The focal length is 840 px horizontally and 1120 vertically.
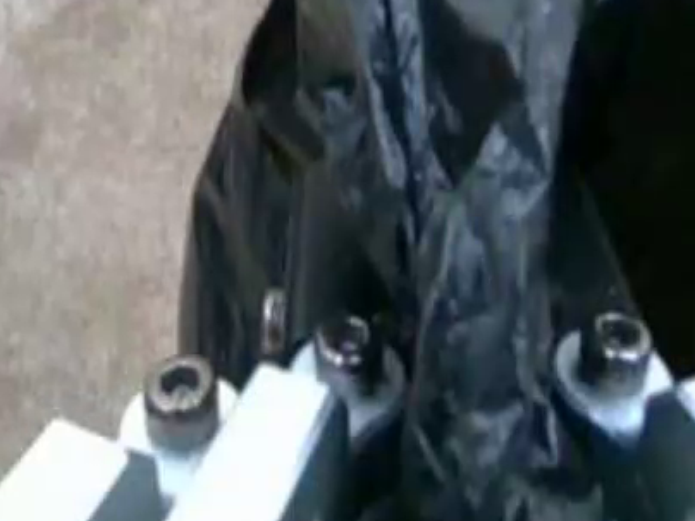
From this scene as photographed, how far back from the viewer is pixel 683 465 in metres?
0.09

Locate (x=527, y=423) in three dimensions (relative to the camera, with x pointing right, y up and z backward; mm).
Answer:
(20, -13, -96)

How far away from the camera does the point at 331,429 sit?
9.6 centimetres

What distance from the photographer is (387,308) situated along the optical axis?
11.1 centimetres

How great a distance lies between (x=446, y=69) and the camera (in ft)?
0.35

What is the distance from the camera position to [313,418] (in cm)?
9.4

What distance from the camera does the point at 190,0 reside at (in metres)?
0.65

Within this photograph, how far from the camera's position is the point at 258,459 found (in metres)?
0.09

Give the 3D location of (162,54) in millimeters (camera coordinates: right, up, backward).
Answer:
(-136, 115, -613)

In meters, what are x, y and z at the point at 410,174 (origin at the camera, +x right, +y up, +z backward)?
(0.008, 0.008, -0.106)

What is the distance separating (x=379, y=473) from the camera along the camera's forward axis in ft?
0.35

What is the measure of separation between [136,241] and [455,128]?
1.486 feet

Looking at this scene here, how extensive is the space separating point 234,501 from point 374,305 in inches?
1.36

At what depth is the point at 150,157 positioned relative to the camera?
568 millimetres

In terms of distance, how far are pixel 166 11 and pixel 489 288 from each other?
57.5 cm
